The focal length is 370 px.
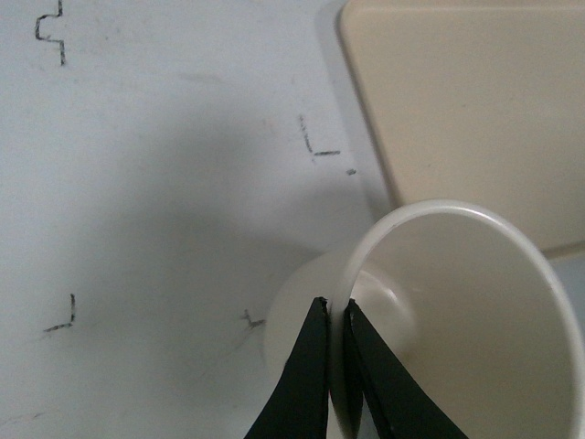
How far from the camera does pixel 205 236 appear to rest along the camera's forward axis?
0.20 meters

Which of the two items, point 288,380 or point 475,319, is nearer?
point 288,380

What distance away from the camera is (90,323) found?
0.571 feet

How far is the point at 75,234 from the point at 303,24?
0.20 metres

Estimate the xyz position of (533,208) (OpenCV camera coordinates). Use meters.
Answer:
(0.162, -0.011, 0.243)

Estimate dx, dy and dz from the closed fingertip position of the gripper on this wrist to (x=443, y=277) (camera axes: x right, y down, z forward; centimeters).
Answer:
(5.5, 0.1, 5.2)

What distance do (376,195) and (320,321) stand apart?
14.9cm

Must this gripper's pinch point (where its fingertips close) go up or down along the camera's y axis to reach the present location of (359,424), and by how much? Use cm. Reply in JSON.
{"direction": "down", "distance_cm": 2.1}

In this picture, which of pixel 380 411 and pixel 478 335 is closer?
pixel 380 411

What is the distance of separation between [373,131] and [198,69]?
119 millimetres

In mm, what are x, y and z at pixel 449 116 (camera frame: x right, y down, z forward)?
(110, -76, 255)

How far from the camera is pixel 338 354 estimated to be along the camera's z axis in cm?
9.0

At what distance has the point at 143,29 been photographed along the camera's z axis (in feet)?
0.77

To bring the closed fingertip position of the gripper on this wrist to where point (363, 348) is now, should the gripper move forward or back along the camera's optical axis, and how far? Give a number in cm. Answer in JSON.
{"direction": "back", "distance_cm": 2.2}

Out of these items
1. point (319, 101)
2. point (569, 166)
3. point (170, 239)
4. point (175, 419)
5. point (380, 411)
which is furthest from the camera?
point (569, 166)

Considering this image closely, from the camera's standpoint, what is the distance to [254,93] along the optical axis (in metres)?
0.23

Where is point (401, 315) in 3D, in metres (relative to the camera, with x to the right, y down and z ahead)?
(0.054, 0.045, 0.181)

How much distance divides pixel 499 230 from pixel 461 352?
2.41 inches

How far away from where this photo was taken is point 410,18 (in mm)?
281

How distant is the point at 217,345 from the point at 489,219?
0.13 metres

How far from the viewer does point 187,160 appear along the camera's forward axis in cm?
21.1

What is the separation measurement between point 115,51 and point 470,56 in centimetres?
25.5

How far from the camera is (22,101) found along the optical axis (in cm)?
20.4

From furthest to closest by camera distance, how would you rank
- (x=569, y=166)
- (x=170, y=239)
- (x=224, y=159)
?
(x=569, y=166), (x=224, y=159), (x=170, y=239)

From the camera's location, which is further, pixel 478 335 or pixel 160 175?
pixel 160 175

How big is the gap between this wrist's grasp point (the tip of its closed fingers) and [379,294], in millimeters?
88

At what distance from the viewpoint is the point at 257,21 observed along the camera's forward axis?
0.25 metres
